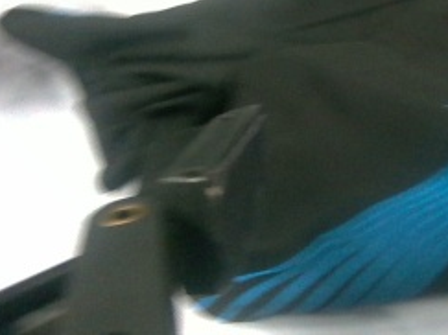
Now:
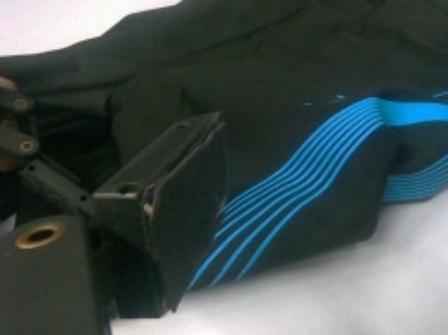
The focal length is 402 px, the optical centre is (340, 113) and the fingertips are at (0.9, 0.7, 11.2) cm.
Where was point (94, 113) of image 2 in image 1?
[208, 88]
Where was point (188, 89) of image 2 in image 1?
[310, 71]
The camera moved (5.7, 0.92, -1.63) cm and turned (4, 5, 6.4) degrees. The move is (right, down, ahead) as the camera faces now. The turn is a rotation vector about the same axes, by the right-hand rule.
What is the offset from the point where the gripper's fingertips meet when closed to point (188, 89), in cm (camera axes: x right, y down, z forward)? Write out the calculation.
Same point in image 1: (310, 71)
Lens distortion: small
With the camera's turn undone = (310, 71) rotated by (-4, -5, -6.4) degrees = (272, 104)
Shift in x = 272 - 188 = 84 px
Pixels from centre = 272 - 340 = -68 px
Depth = (focal length · move right - pixels from centre · move ahead) / shift = (402 · 5.7 - (-68) · (-1.63)) / 84 = (2291.4 - 110.84) / 84 = 2180.56 / 84 = 26.0 cm
Right of the camera = (x - centre x) · depth / focal length = (188 - 340) · 26.0 / 402 = -9.8 cm
Down from the camera = (y - centre y) · depth / focal length = (89 - 113) · 26.0 / 402 = -1.6 cm
Offset = (right, down, depth) - fingertips = (-9.8, -1.6, 26.0) - (0.9, 0.7, 11.2) = (-10.7, -2.3, 14.8) cm
Between the fingers? no
